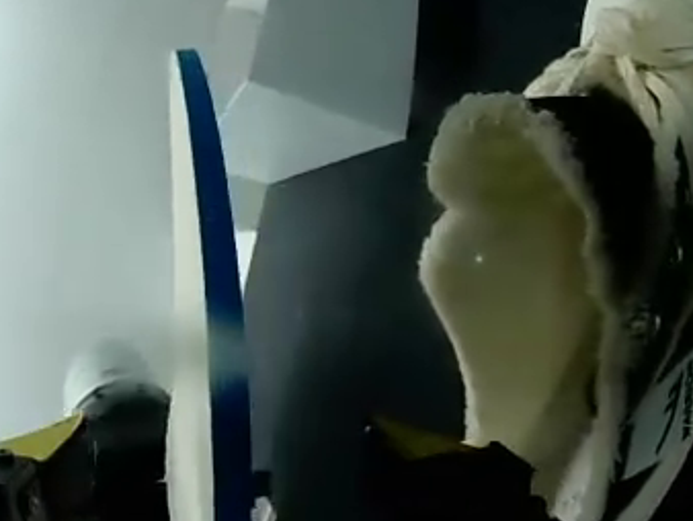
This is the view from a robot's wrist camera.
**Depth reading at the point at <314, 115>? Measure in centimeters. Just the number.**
34.5

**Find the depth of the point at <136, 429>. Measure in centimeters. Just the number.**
22.3

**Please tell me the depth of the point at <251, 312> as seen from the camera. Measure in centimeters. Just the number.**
63.9

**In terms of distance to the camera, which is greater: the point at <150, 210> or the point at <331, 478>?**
point at <150, 210>

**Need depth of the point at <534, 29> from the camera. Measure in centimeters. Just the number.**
23.4

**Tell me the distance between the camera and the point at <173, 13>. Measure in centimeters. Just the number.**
132.5

